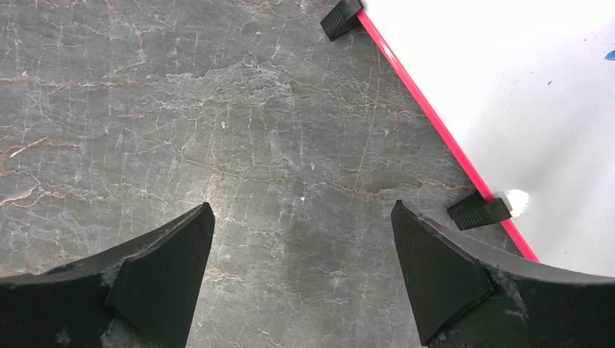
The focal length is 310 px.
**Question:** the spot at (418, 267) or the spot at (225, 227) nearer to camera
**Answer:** the spot at (418, 267)

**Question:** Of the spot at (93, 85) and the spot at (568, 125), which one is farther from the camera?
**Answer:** the spot at (93, 85)

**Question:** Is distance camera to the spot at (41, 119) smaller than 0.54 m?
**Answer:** yep

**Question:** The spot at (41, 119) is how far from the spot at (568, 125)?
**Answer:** 0.352 m

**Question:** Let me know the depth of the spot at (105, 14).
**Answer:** 0.246 m

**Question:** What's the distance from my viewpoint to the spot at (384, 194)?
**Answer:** 0.220 m

